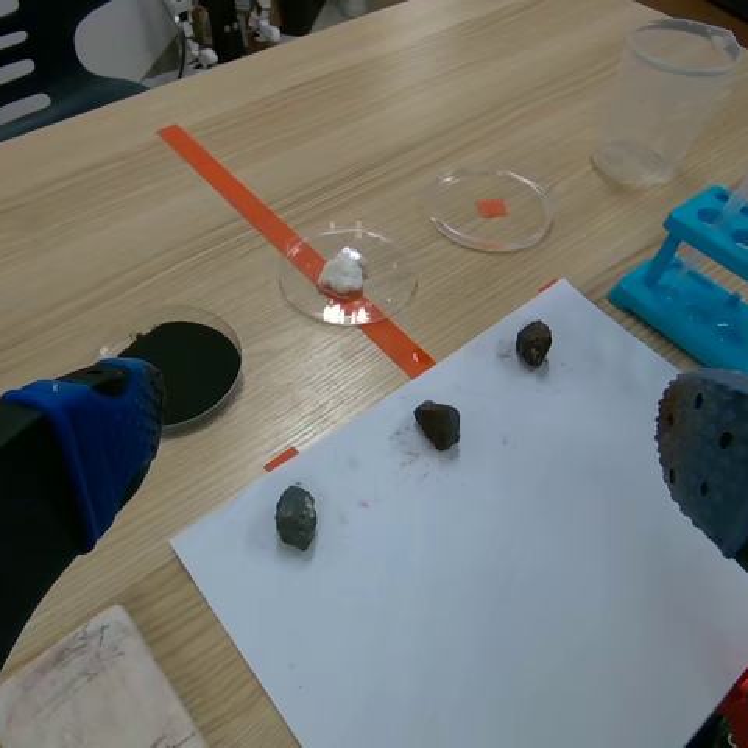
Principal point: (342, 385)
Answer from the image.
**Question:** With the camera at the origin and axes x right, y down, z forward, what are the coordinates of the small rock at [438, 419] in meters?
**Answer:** (0.051, 0.018, 0.328)

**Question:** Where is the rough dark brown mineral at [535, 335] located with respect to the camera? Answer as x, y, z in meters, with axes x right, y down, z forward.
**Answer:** (0.113, -0.029, 0.360)

